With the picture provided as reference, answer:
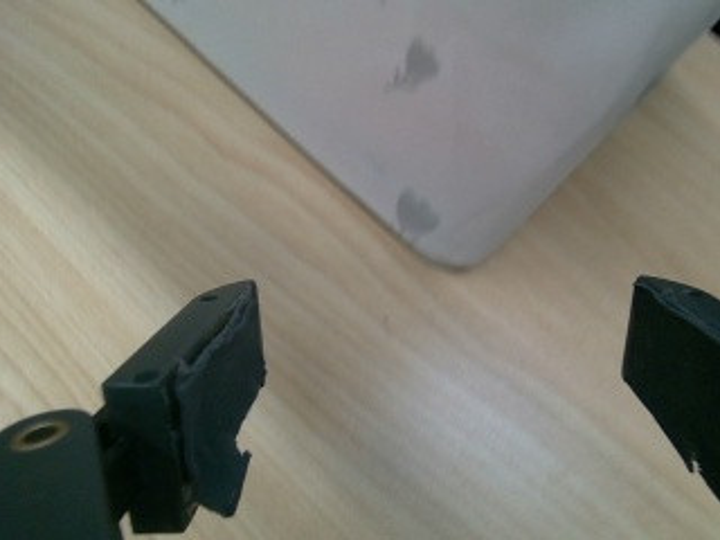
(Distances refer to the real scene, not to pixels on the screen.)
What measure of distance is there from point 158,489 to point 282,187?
151 millimetres

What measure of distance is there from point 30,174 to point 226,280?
79 millimetres

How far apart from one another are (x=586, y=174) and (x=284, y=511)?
212 millimetres

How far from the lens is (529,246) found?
21.8 centimetres

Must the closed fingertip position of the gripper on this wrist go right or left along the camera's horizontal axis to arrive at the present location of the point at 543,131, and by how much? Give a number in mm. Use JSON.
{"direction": "right", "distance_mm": 32}

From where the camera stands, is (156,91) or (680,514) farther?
(156,91)

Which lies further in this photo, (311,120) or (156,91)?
(156,91)

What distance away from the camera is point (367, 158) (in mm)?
183

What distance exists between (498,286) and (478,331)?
0.024 meters

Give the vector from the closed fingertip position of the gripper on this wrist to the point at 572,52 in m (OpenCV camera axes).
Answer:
(0.032, -0.061, 0.002)

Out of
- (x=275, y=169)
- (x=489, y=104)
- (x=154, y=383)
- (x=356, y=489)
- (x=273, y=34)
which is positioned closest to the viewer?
(x=154, y=383)

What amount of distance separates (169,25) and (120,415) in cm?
21.9

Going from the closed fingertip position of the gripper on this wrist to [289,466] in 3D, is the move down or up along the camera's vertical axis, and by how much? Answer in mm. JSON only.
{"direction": "down", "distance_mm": 54}

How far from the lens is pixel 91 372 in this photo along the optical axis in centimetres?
15.9

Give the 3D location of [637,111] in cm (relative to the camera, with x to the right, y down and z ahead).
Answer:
(16.9, -9.7, 28.3)

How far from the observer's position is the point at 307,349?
176 millimetres

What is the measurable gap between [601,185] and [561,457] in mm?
145

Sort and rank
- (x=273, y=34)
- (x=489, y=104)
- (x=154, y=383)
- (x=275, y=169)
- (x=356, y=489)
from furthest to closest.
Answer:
(x=275, y=169), (x=273, y=34), (x=356, y=489), (x=489, y=104), (x=154, y=383)

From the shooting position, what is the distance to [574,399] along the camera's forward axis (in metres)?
0.188

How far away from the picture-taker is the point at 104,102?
206 millimetres

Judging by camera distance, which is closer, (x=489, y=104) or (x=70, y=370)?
(x=489, y=104)

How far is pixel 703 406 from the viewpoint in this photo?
71 millimetres

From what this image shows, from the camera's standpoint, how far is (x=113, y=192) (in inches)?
7.41

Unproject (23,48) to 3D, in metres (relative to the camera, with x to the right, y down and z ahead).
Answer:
(-0.136, -0.090, 0.210)

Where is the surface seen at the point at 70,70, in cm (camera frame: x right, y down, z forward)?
(-11.7, -8.1, 20.9)

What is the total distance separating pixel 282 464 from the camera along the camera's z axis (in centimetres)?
15.7

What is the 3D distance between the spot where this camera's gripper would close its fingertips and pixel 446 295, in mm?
88
